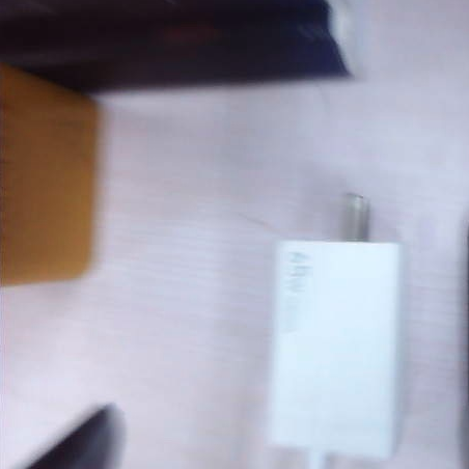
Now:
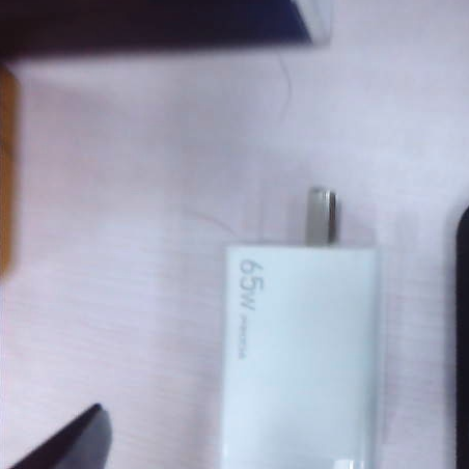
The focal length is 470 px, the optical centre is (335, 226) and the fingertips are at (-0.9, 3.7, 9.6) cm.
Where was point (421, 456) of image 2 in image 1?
[438, 425]
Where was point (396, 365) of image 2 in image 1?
[418, 348]
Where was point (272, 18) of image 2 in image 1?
[317, 57]
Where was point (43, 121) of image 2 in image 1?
[118, 143]
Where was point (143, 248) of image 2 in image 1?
[202, 247]
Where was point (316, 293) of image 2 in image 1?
[352, 278]
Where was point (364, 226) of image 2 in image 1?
[390, 227]
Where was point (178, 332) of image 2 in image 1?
[232, 319]
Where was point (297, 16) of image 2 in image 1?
[337, 55]
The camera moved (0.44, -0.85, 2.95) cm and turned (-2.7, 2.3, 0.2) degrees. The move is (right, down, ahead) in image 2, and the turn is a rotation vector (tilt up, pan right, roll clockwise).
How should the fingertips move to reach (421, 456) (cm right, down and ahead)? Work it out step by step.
Same point in image 1: (438, 425)
Lens distortion: small
With the camera's turn undone = (438, 425) rotated by (2.7, -2.3, -0.2) degrees = (417, 398)
Disparity in y = 398 − 456 = -58 px
Pixels from centre = 398 − 226 = 172 px
Depth = (focal length × move down − pixels from centre × move ahead) / disparity = (470 × (-0.85) − 172 × 2.95) / (-58) = (-399.5 − 507.4) / (-58) = -906.9 / (-58) = 15.6 cm
Right of the camera = (x − centre x) × depth / focal length = (421 − 335) × 15.6 / 470 = 2.9 cm
Down from the camera = (y − centre y) × depth / focal length = (456 − 226) × 15.6 / 470 = 7.6 cm
Offset = (right, down, depth) − fingertips = (2.9, 7.6, 15.6) − (-0.9, 3.7, 9.6) = (3.8, 3.9, 6.0) cm
Is that point where the fingertips would close? no
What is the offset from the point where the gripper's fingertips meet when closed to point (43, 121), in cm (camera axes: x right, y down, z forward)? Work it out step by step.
Same point in image 1: (118, 143)
Lens distortion: small
With the camera's turn undone = (118, 143) rotated by (2.7, -2.3, -0.2) degrees = (92, 119)
Disparity in x = 92 − 43 = 49 px
Pixels from centre = 92 − 335 = -243 px
Depth = (focal length × move right − pixels from centre × move ahead) / disparity = (470 × 0.44 − (-243) × 2.95) / 49 = (206.8 − (-716.85)) / 49 = 923.65 / 49 = 18.8 cm
Right of the camera = (x − centre x) × depth / focal length = (43 − 335) × 18.8 / 470 = -11.7 cm
Down from the camera = (y − centre y) × depth / focal length = (121 − 226) × 18.8 / 470 = -4.2 cm
Offset = (right, down, depth) − fingertips = (-11.7, -4.2, 18.8) − (-0.9, 3.7, 9.6) = (-10.8, -7.9, 9.2) cm
Is that point where the fingertips would close? no
